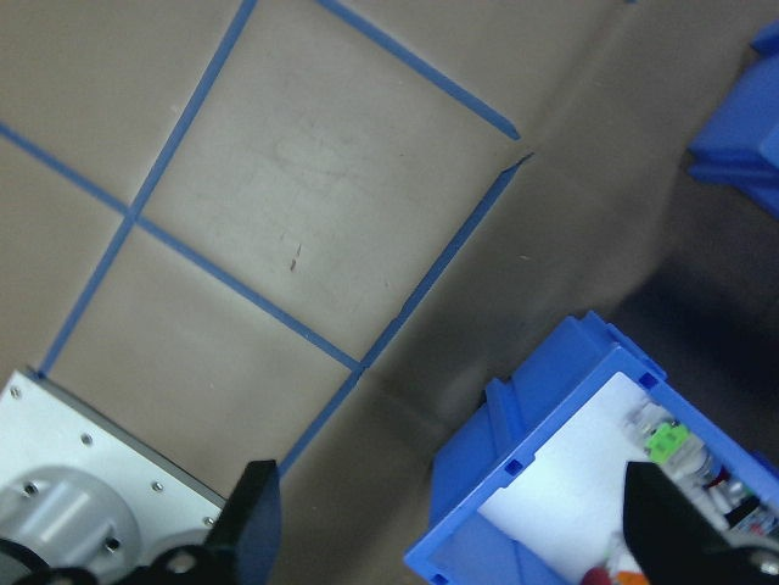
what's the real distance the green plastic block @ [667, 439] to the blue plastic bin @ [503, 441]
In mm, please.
Roughly 143 mm in a straight line.
